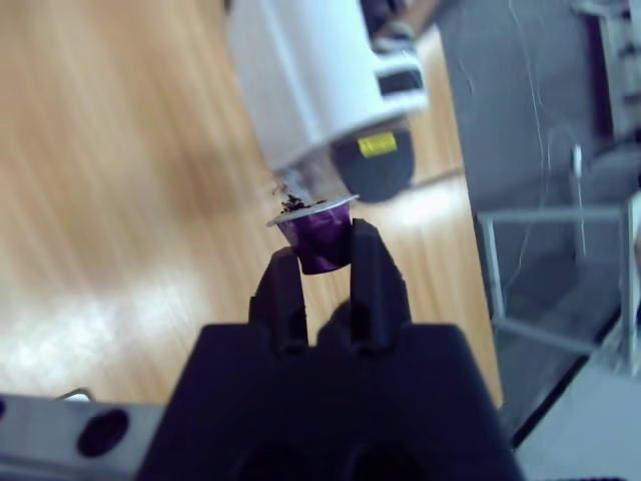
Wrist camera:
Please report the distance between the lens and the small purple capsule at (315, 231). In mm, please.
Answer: 107 millimetres
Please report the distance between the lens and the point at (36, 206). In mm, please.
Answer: 295 millimetres
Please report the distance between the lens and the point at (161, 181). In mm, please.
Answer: 350 millimetres
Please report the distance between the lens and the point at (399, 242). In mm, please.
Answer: 546 millimetres
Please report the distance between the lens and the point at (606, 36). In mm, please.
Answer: 2662 millimetres
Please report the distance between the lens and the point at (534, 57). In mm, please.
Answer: 2113 millimetres
